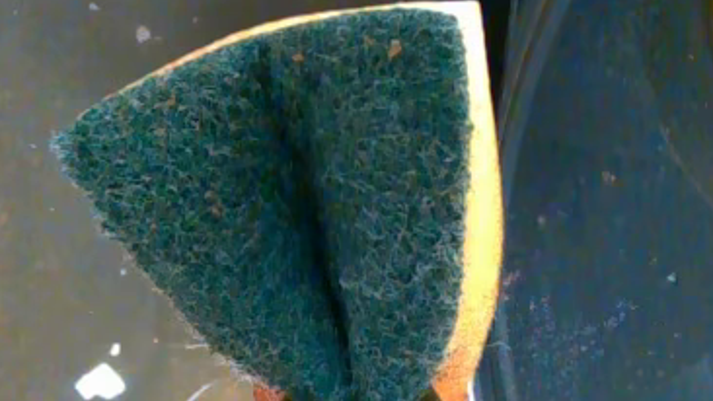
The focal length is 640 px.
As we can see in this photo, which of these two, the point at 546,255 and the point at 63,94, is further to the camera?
the point at 546,255

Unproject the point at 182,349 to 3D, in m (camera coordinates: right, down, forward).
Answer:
(-0.046, 0.040, 0.170)

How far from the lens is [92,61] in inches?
6.19

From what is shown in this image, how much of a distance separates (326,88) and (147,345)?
11.9cm

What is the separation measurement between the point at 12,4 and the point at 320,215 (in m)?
0.12

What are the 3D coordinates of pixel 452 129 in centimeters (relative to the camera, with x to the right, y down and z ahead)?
(1.1, -0.8, 7.1)

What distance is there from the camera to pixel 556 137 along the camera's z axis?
0.579 ft

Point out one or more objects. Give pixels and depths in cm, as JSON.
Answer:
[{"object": "green scouring sponge", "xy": [297, 199], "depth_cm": 7.8}]

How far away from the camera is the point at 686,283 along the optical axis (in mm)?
189

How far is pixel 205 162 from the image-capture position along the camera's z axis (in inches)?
2.98

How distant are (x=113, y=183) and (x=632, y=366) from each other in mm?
168

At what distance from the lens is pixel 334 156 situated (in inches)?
2.98

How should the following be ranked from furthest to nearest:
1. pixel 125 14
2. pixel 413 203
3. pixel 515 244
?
pixel 515 244 > pixel 125 14 > pixel 413 203

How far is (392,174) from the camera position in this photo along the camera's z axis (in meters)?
0.07

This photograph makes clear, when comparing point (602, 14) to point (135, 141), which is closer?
point (135, 141)

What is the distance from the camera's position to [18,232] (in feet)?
0.53

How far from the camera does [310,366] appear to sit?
0.254ft

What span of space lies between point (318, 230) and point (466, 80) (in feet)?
0.08
